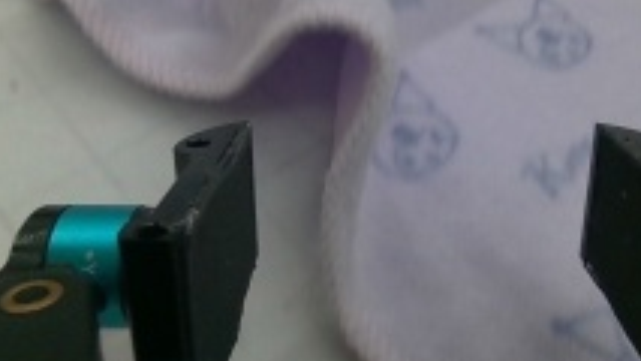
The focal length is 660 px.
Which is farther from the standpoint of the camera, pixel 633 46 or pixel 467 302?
pixel 633 46

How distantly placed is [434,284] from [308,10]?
5.8 centimetres

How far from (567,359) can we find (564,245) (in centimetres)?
2.5

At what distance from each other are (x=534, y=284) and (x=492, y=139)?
0.037 metres

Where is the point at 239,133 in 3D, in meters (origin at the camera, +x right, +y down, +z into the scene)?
(-0.012, -0.007, 0.098)

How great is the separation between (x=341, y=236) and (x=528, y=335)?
40 mm

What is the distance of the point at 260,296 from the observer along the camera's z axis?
0.121m

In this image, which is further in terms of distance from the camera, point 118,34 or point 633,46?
point 633,46

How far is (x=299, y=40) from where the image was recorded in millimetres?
158

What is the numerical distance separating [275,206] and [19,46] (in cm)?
7.2

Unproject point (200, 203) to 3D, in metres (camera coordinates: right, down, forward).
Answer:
(-0.014, 0.003, 0.077)

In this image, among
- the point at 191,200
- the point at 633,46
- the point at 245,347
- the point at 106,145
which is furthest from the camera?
the point at 633,46

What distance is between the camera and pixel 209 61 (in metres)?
0.149

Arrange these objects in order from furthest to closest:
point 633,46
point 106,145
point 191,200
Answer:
point 633,46
point 106,145
point 191,200

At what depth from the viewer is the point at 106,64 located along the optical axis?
0.494 ft

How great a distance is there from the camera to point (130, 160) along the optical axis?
136 millimetres

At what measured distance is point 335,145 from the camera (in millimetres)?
140

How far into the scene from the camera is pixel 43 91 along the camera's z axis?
0.144 meters

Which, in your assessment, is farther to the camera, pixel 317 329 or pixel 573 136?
pixel 573 136

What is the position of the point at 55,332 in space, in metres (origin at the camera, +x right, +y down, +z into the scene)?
(-0.024, 0.014, 0.063)

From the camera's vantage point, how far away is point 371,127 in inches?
5.11

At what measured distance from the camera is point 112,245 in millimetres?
78

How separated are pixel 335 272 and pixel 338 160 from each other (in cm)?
2.3
